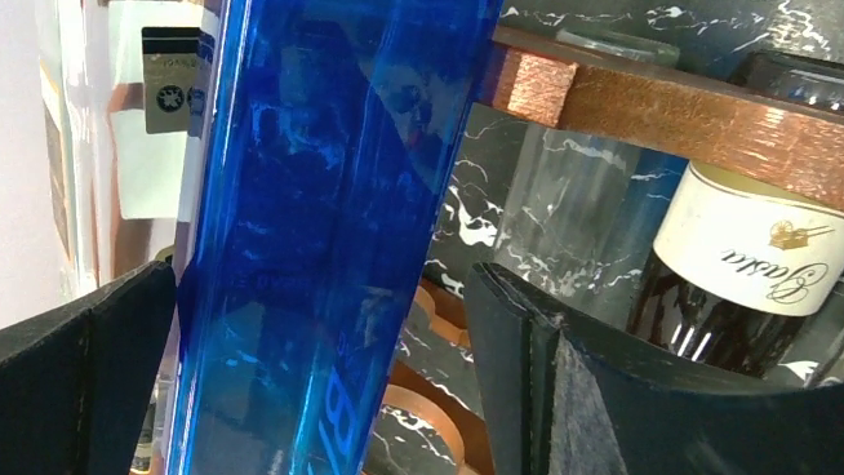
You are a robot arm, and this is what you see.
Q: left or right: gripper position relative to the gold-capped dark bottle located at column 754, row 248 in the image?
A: Left
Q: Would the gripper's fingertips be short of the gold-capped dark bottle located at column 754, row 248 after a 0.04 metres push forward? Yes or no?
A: Yes
